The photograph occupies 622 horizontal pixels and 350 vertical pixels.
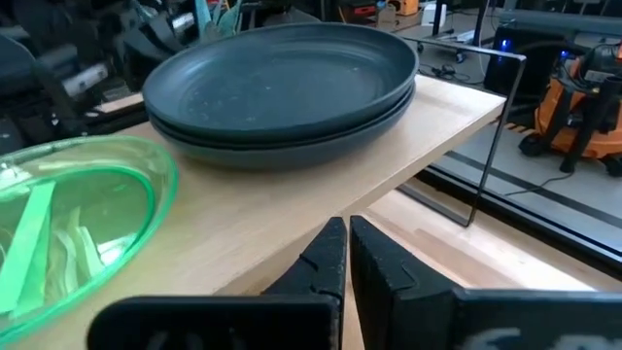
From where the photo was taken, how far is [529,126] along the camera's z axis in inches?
82.52

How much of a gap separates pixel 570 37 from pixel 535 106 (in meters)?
0.483

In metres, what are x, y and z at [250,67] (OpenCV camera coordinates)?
(-0.061, -0.098, 0.286)

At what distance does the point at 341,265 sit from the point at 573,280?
0.327 metres

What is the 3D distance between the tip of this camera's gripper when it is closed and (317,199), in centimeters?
7.3

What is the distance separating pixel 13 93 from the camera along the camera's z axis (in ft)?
1.548

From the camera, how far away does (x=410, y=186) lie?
0.409 meters

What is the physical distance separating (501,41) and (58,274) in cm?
300.1

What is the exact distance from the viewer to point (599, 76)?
1.657 metres

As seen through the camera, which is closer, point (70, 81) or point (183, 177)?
point (183, 177)

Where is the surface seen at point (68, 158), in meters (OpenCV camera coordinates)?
(-0.174, -0.012, 0.219)

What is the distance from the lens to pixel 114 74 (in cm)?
30.8

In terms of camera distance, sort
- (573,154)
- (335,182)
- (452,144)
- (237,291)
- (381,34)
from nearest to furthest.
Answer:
(237,291) < (335,182) < (452,144) < (381,34) < (573,154)

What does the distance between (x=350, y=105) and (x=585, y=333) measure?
0.675ft

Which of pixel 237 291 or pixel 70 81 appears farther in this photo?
pixel 70 81

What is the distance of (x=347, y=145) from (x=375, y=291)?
12.0 centimetres

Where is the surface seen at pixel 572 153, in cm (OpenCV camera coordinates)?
(140.8, -12.3, 172.6)

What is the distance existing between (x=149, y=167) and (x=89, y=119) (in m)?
0.512

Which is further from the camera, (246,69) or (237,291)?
(246,69)

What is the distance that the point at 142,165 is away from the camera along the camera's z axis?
0.704 ft

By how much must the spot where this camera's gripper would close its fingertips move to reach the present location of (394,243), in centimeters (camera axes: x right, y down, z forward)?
(1.0, -0.1, -2.6)

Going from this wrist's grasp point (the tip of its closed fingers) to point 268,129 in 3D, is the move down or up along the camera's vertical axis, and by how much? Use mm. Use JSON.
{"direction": "up", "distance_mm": 43}

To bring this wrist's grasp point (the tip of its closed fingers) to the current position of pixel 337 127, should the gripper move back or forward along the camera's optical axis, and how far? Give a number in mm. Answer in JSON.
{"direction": "forward", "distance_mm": 66}

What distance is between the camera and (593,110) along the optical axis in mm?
1613

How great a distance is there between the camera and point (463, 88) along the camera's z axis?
0.941 ft

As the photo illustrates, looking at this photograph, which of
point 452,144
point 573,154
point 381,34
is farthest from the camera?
point 573,154

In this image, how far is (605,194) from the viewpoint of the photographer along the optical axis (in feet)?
5.126
